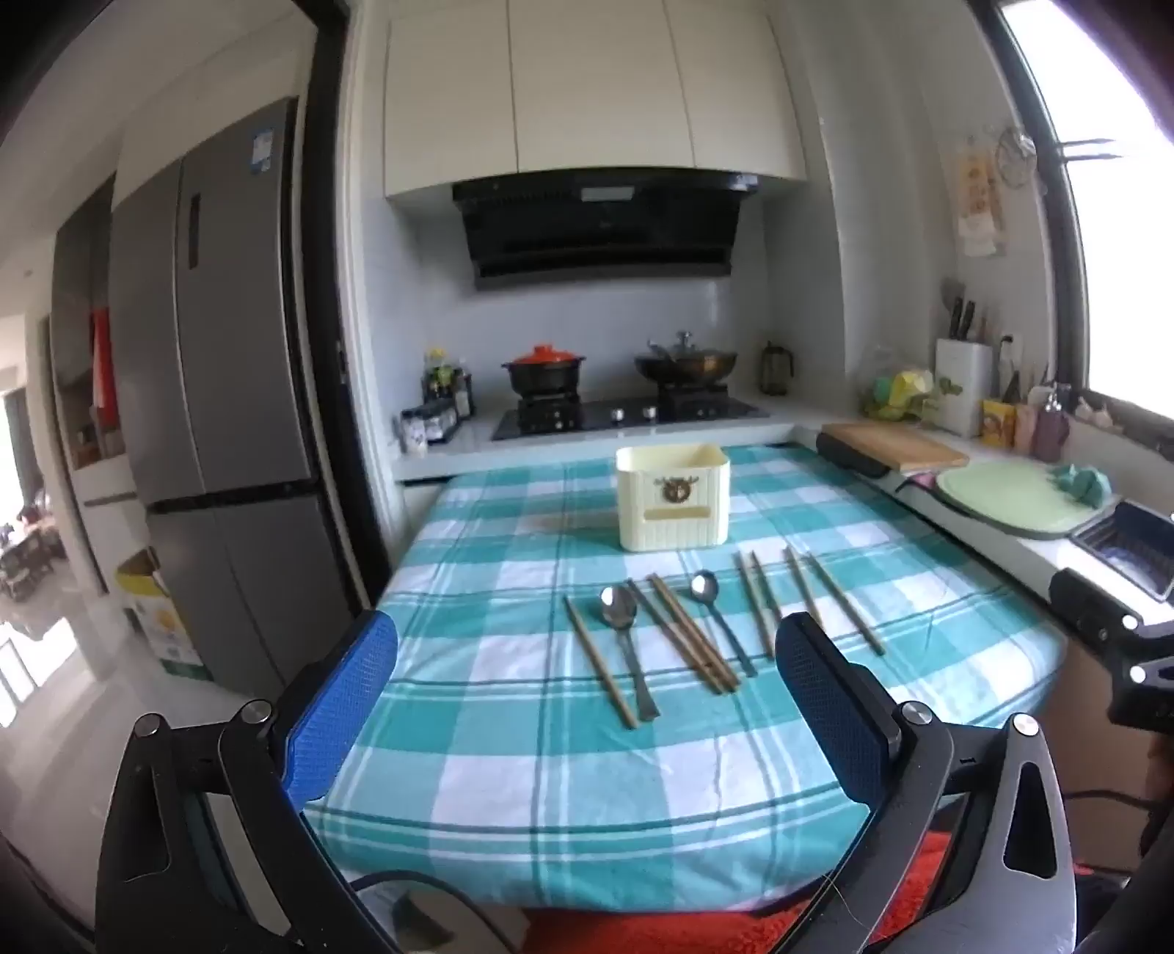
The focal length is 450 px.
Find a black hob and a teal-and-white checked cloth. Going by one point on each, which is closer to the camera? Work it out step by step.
Black hob: at (560, 412), depth ≈ 131.2 cm
Teal-and-white checked cloth: at (495, 773), depth ≈ 31.1 cm
Comparison: 31.1 < 131.2
Closer to the camera: teal-and-white checked cloth
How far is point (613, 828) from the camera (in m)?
0.26
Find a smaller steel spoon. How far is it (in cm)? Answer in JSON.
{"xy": [703, 584], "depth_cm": 53.1}
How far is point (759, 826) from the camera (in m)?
0.24
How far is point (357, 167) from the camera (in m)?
0.78
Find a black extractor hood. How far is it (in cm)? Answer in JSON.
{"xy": [569, 223], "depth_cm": 124.8}
